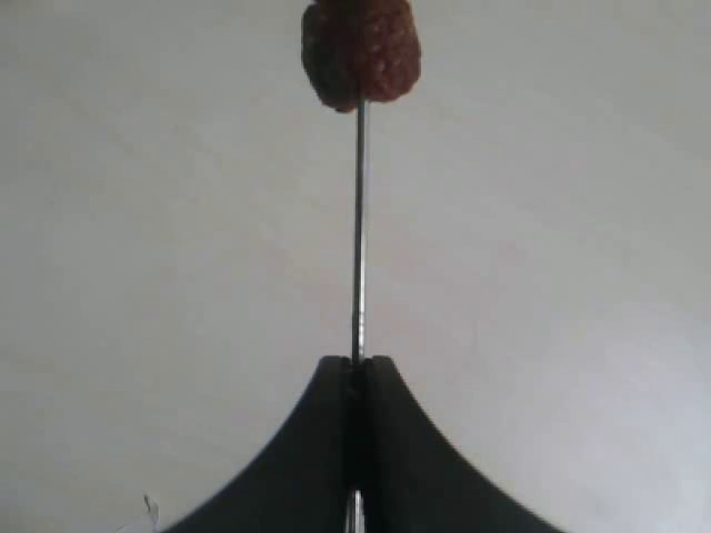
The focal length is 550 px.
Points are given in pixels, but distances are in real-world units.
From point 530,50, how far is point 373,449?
29.1 centimetres

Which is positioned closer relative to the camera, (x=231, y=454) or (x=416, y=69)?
(x=416, y=69)

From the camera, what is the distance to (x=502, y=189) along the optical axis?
1.022 feet

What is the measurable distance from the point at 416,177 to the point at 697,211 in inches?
7.30

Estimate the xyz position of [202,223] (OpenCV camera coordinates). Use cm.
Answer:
(-7.5, -1.0, 27.1)

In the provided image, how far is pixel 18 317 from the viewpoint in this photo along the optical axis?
0.250 meters

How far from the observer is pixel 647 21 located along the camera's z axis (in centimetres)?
34.1

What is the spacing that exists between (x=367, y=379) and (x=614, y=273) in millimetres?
271

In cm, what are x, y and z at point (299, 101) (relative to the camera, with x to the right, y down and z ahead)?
(-2.8, -7.5, 28.5)

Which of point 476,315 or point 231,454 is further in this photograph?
point 476,315

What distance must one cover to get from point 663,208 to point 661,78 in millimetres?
81

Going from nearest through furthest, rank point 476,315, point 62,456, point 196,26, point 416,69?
point 416,69 → point 62,456 → point 196,26 → point 476,315

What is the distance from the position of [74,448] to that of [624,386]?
29.7cm

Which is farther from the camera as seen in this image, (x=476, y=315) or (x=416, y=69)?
(x=476, y=315)

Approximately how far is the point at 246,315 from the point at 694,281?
27.3 cm

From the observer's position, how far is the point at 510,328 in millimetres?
309

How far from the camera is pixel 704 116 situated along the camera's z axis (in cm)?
34.9

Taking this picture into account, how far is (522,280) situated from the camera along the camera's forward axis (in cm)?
31.2

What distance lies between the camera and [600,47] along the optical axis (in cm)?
33.1

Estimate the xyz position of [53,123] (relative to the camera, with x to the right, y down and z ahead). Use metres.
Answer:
(-0.139, -0.056, 0.257)

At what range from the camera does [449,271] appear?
0.302m

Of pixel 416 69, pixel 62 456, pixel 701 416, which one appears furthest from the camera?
pixel 701 416

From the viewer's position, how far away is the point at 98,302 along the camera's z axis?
0.258m
